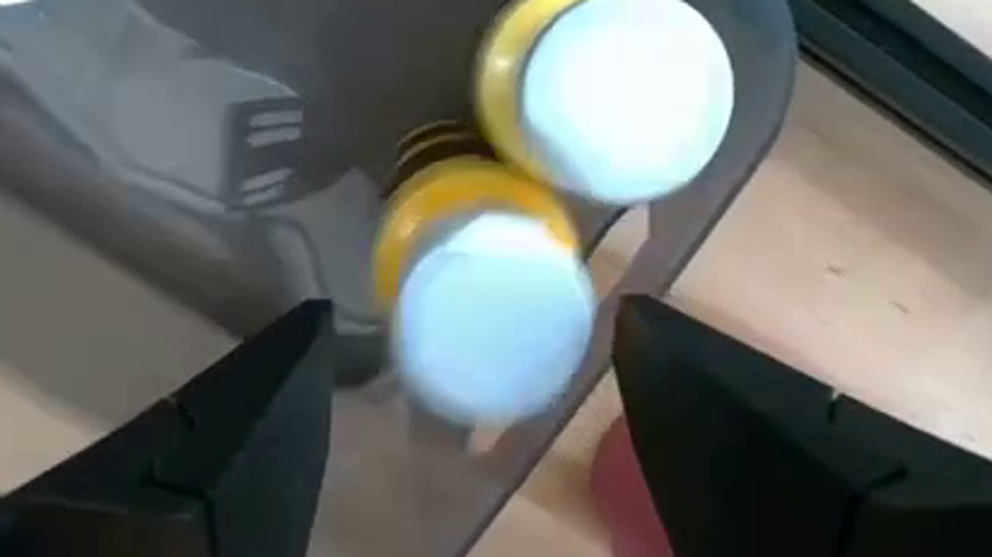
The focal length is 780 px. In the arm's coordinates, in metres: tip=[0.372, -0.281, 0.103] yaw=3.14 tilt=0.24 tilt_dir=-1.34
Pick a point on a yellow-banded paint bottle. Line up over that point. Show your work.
Yellow-banded paint bottle: at (486, 297)
Where the gripper would land: (490, 323)
Gap right in the picture ~ -0.001 m
Gap up in the picture ~ 0.004 m
Picture right, in the arm's axes = (cos(yaw), sin(yaw)) = (cos(3.14), sin(3.14)) = (-1.000, 0.002)
Picture up, in the arm's axes = (-sin(yaw), cos(yaw)) = (-0.002, -1.000)
Move = gap right * picture right + gap up * picture up = -0.001 * (-1.000, 0.002) + 0.004 * (-0.002, -1.000) = (0.001, -0.004) m
Target = tip + move = (0.372, -0.281) + (0.001, -0.004) = (0.373, -0.285) m
Length of the move = sqrt(0.001**2 + (-0.004)**2) = 0.004 m
Lined up before the move (within 0.02 m)? 0.004 < 0.02, so yes
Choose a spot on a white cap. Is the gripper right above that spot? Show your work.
White cap: at (626, 78)
Where the gripper would land: (490, 323)
Gap right in the picture ~ 0.017 m
Gap up in the picture ~ 0.033 m
Picture right, in the arm's axes = (cos(yaw), sin(yaw)) = (cos(3.14), sin(3.14)) = (-1.000, 0.002)
Picture up, in the arm's axes = (-sin(yaw), cos(yaw)) = (-0.002, -1.000)
Move = gap right * picture right + gap up * picture up = 0.017 * (-1.000, 0.002) + 0.033 * (-0.002, -1.000) = (-0.017, -0.033) m
Target = tip + move = (0.372, -0.281) + (-0.017, -0.033) = (0.355, -0.314) m
Length of the move = sqrt((-0.017)**2 + (-0.033)**2) = 0.037 m
Lined up (within 0.02 m)? 0.037 >= 0.02, so no
